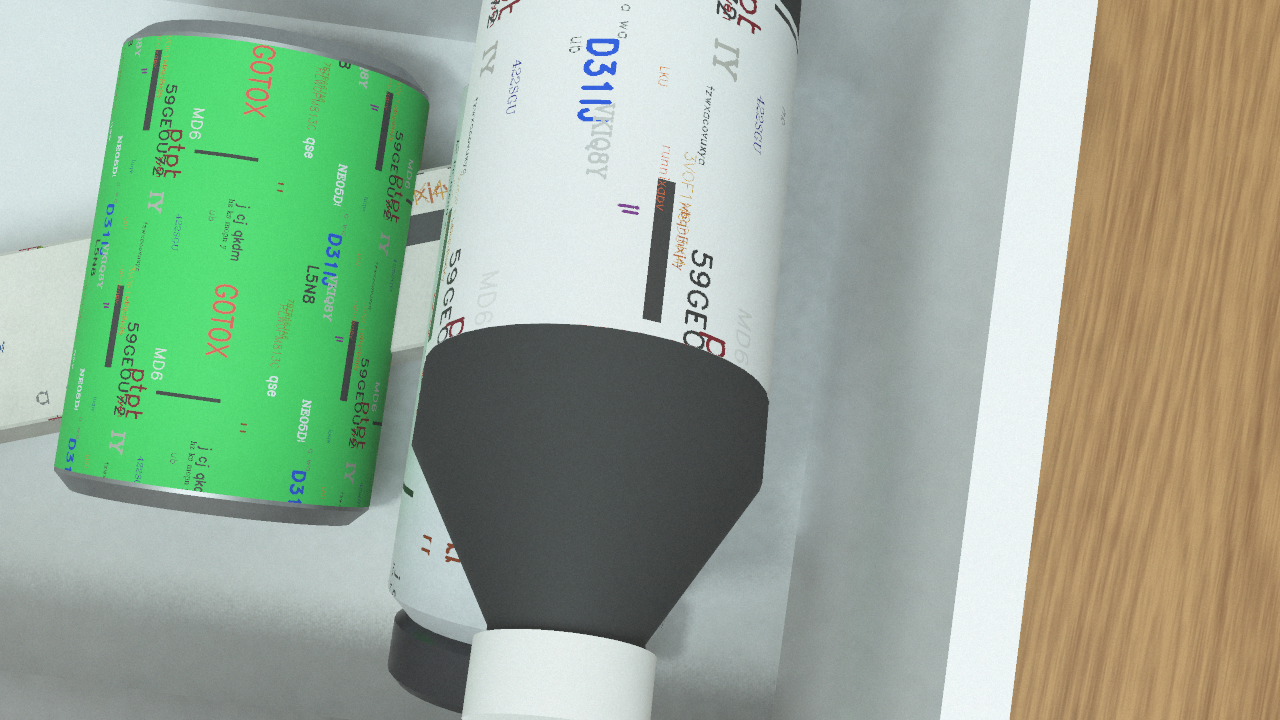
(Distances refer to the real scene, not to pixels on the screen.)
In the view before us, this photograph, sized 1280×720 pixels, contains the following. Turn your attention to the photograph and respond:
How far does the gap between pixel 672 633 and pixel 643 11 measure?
0.661 ft

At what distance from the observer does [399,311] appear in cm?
39.0

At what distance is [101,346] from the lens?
1.184 feet

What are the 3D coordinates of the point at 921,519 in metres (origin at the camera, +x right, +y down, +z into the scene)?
(0.042, 0.024, 0.240)

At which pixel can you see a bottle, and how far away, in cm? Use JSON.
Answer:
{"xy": [604, 330], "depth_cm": 24.9}

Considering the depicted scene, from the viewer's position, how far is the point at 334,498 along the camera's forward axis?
0.37 m

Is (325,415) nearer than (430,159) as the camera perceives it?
Yes

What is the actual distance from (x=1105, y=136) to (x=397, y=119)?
0.19 metres

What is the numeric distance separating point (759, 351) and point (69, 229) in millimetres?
240

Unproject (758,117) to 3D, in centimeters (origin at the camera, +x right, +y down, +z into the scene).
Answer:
(2.0, -4.1, 27.4)

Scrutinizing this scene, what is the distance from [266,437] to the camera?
1.169ft

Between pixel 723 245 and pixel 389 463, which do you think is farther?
pixel 389 463

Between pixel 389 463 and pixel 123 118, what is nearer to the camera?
pixel 123 118

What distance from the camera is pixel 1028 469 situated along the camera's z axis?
20.8cm

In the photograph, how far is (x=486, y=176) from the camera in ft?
0.88

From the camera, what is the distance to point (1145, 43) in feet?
1.43

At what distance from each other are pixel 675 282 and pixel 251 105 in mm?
145

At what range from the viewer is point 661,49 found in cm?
26.6
